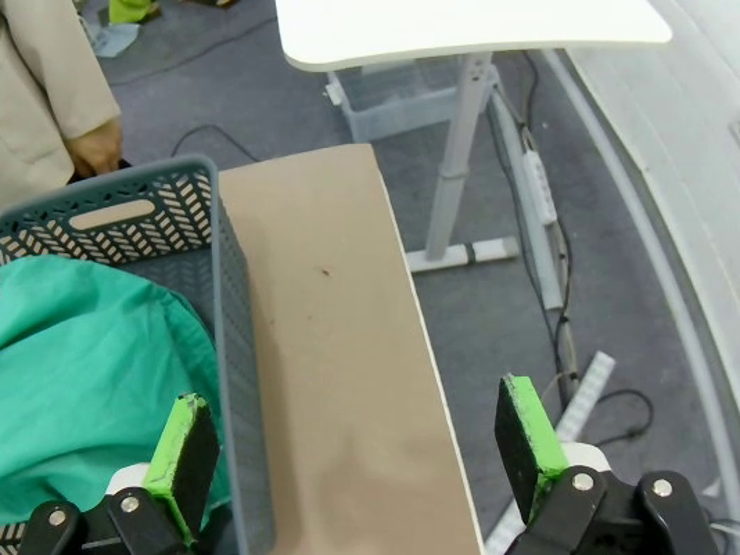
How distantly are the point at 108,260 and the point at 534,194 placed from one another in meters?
1.340

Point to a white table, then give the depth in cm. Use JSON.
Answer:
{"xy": [464, 2], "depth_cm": 63.5}

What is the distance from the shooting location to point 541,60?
6.018 ft

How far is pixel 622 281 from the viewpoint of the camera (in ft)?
4.704

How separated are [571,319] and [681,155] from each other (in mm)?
602

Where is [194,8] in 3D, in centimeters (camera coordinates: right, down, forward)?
(-81.4, -125.6, 203.5)

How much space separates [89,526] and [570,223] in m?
1.601

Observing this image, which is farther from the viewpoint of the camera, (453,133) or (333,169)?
(453,133)

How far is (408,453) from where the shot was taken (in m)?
0.388

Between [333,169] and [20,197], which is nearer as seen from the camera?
[333,169]

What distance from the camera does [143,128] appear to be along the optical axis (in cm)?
171.1

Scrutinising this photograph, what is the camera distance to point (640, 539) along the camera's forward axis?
8.3cm

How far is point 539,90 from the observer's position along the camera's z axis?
176.1 centimetres

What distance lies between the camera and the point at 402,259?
1.511ft

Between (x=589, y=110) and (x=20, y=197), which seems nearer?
(x=20, y=197)

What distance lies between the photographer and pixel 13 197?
595mm

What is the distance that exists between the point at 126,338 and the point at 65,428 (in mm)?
85

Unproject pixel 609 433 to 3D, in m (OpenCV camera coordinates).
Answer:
(0.662, 0.430, 1.248)
